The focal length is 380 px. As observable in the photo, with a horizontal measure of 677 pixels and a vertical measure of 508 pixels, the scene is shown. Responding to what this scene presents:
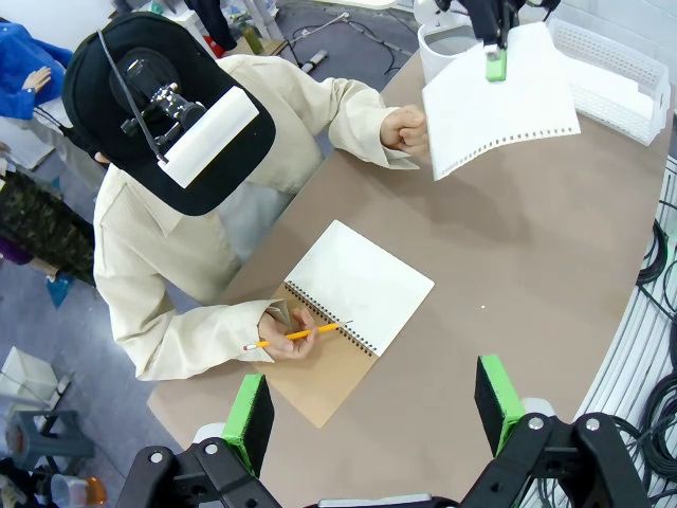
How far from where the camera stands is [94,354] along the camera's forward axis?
1.670m

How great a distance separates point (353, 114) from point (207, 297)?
1.392 ft

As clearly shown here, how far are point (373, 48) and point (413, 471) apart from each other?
2221mm

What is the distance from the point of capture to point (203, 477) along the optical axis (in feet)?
0.280

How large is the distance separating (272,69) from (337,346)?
18.00 inches

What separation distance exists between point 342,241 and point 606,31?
3.020 ft

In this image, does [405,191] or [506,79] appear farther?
[405,191]

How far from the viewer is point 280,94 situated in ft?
1.987

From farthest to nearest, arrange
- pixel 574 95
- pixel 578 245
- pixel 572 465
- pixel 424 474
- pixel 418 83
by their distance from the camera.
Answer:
pixel 418 83, pixel 574 95, pixel 578 245, pixel 424 474, pixel 572 465

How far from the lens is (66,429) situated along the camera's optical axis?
1495mm

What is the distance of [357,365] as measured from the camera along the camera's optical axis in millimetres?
551

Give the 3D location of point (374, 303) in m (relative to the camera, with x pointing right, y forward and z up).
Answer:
(0.056, 0.580, -0.066)

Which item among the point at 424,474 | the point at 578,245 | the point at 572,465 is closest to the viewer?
the point at 572,465

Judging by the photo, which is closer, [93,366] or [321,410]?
[321,410]

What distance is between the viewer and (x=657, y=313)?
1.849 feet

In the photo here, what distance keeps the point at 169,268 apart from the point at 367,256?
32.6cm

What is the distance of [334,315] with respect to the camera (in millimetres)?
587

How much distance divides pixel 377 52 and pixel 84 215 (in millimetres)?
2100

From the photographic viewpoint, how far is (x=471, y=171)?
2.043ft

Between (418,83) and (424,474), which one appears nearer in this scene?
(424,474)

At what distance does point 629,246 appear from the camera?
1.652ft

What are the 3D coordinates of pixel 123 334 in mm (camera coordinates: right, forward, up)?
(-357, 562, -125)

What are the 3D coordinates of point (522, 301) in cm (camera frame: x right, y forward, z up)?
(27.3, 52.5, -6.1)
